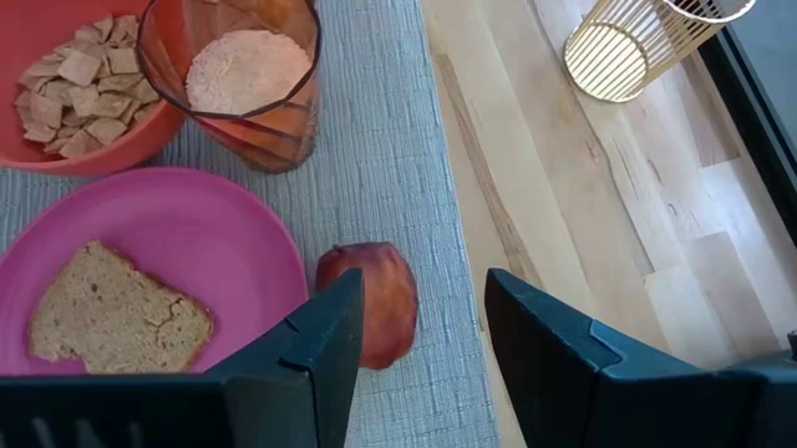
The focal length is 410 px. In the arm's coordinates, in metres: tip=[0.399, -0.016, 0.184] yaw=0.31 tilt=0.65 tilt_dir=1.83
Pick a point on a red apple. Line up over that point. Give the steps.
Red apple: pixel (375, 299)
Where the gripper would land: (406, 321)
Error right in the picture ~ -0.017 m
Error up in the picture ~ 0.012 m
Picture right, in the arm's axes = (cos(yaw), sin(yaw)) = (cos(0.31), sin(0.31)) = (0.952, 0.305)
Picture up, in the arm's axes = (-sin(yaw), cos(yaw)) = (-0.305, 0.952)
Move = error right * picture right + error up * picture up = -0.017 * (0.952, 0.305) + 0.012 * (-0.305, 0.952) = (-0.020, 0.006) m
Target = tip + move = (0.399, -0.016) + (-0.020, 0.006) = (0.379, -0.010) m
Length of the move = sqrt((-0.020)**2 + 0.006**2) = 0.021 m
Lined up before moving (within 0.02 m)? 0.021 >= 0.02, so no
